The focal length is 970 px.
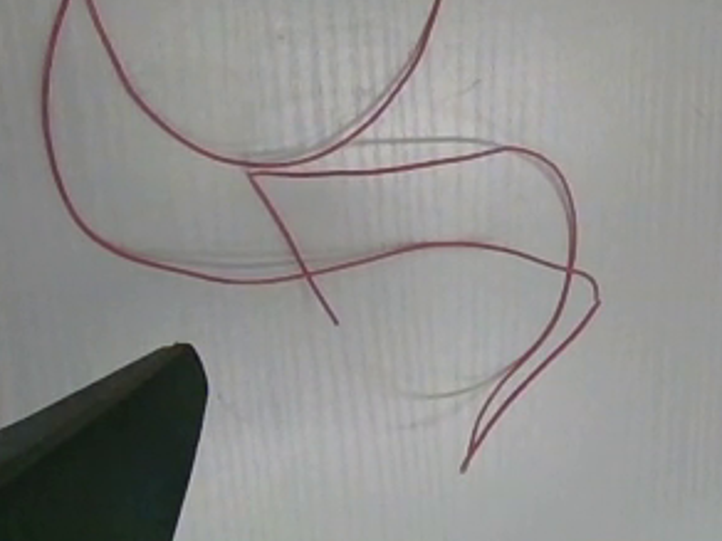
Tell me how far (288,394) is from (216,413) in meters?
0.020

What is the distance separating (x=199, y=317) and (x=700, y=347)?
0.158 meters

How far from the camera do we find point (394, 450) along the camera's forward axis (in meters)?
0.283

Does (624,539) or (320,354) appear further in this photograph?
(624,539)

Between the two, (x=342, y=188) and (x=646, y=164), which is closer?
(x=342, y=188)

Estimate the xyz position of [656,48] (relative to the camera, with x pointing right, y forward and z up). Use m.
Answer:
(0.087, 0.278, 0.066)

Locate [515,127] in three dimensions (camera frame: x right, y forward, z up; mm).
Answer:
(44, 272, 41)

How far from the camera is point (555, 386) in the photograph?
292mm

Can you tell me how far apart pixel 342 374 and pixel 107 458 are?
157 millimetres

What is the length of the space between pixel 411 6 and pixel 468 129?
0.121ft

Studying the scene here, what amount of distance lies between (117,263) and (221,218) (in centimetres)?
2.8

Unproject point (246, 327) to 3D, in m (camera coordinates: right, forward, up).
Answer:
(-0.030, 0.265, -0.015)

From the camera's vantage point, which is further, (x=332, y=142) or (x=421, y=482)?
(x=421, y=482)

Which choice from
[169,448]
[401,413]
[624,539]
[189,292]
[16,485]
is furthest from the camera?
[624,539]

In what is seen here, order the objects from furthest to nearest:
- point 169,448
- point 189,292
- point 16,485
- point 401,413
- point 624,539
point 624,539, point 401,413, point 189,292, point 169,448, point 16,485

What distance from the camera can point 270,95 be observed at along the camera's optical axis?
25.4 centimetres

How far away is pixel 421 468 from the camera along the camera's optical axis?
0.940ft

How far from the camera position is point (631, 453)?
0.304 metres

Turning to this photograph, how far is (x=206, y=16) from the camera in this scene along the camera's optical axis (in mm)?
246

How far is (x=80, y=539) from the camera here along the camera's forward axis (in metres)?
0.112

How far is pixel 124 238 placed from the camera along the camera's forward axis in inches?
9.95

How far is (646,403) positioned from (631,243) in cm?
5.3

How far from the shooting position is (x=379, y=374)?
0.277 metres
